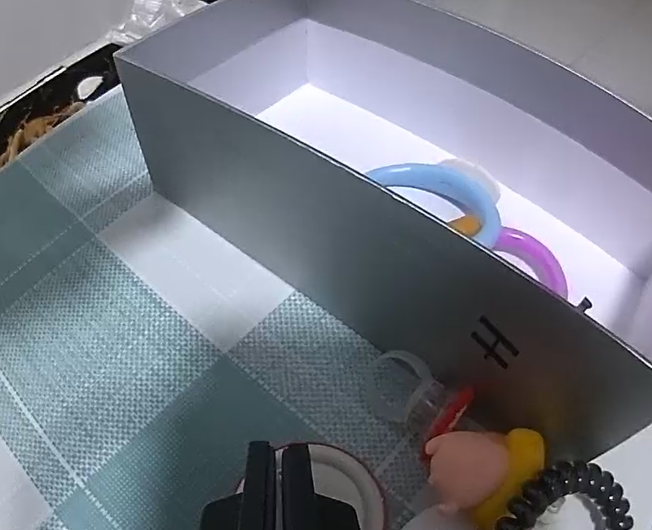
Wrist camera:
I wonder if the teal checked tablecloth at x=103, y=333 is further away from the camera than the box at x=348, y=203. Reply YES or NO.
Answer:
YES.
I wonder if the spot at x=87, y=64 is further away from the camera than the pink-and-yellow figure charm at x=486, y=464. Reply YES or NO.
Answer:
YES.
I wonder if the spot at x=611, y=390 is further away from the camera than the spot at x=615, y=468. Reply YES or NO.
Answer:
NO.
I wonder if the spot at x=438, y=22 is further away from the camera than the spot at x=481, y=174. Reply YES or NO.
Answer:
NO.
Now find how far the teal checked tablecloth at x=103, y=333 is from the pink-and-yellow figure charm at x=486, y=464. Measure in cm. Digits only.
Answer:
12.2
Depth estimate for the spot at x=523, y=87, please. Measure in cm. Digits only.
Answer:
16.4
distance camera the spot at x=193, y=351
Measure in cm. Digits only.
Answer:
15.0
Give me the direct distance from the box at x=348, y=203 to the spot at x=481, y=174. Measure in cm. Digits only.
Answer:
10.1
